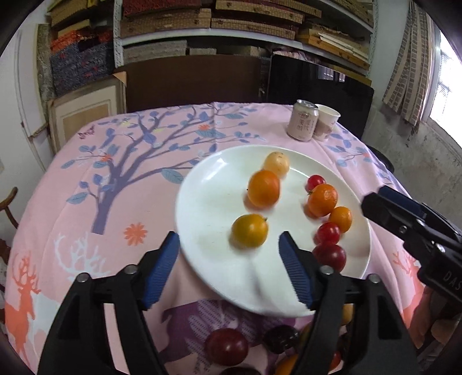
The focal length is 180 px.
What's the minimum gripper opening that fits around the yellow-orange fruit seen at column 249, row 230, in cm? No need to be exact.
About 4 centimeters
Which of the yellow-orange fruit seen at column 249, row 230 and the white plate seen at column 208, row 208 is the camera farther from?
The white plate
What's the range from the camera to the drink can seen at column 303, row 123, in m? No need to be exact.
About 0.36 meters
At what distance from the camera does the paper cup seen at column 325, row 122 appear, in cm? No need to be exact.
About 37 centimeters
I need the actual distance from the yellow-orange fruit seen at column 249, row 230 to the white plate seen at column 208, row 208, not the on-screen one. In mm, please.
About 68 millimeters
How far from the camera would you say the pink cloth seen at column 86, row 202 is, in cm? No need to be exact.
About 22 centimeters
